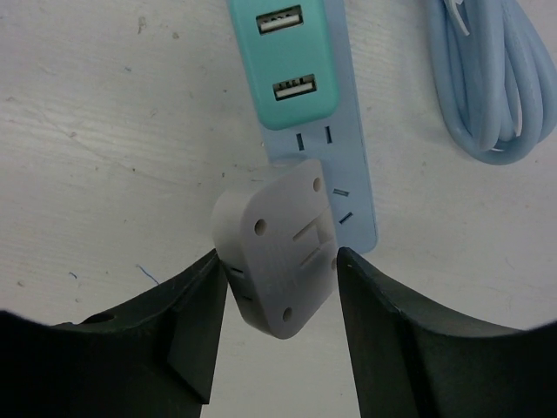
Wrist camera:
From what you can see on screen, is the pale blue power strip up or down from the teal adapter?
Answer: down
is the teal adapter farther from the camera than the pale blue power strip or closer? one word please
Answer: closer
Can you say whether the pale blue power strip must move left to come in line with the gripper, which is not moving? Return a boolean.
Answer: True
